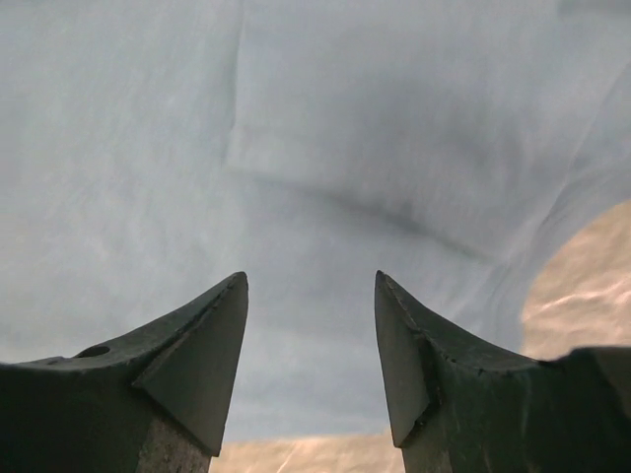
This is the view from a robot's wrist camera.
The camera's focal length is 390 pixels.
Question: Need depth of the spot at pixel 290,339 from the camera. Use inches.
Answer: 9.8 in

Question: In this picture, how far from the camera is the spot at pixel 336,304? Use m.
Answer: 0.245 m

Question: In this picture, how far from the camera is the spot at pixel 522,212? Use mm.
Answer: 245 mm

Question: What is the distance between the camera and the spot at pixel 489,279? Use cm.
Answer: 25.9 cm

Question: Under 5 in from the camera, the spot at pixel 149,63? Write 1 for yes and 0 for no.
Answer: 0

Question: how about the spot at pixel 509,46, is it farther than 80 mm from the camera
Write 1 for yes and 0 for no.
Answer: 1

